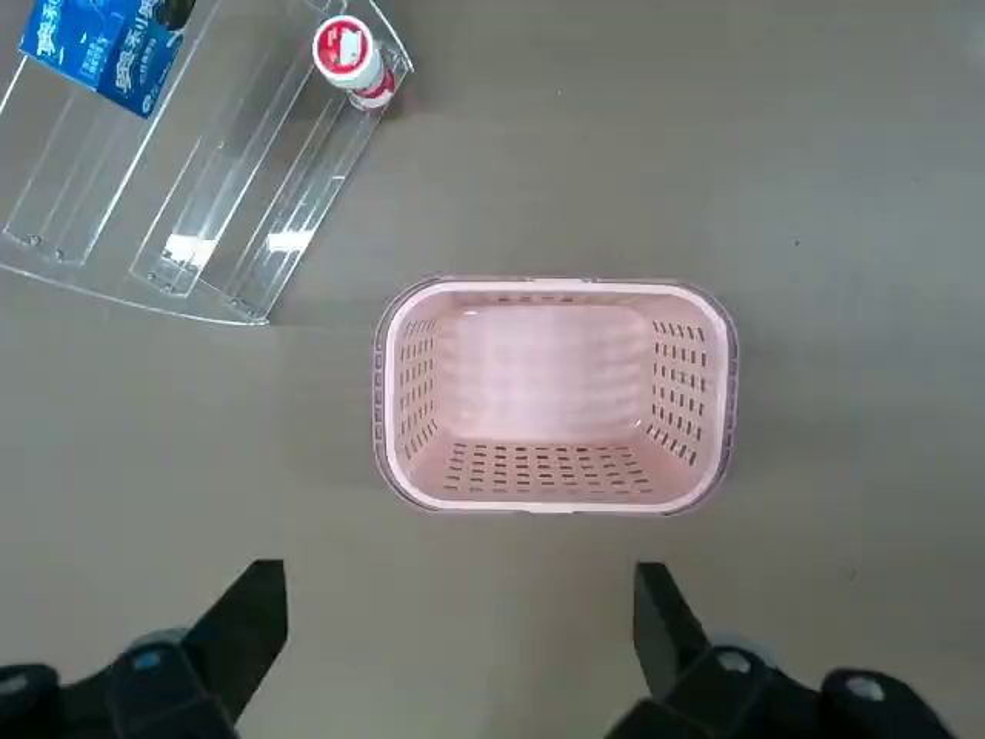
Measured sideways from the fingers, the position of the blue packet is 24.0 centimeters to the left.
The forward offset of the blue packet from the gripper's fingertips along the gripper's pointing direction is 25.5 centimeters.
